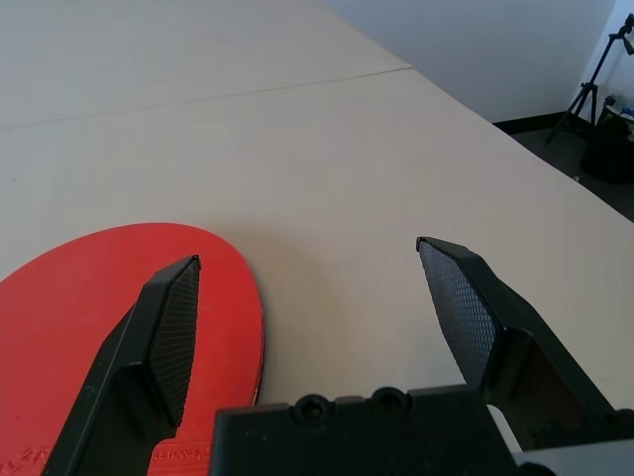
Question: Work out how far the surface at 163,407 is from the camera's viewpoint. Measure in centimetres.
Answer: 8.7 centimetres

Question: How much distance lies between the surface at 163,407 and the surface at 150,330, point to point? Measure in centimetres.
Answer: 1.8 centimetres

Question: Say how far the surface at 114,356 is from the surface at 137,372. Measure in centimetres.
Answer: 0.6 centimetres

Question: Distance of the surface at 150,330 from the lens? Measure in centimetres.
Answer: 8.7 centimetres

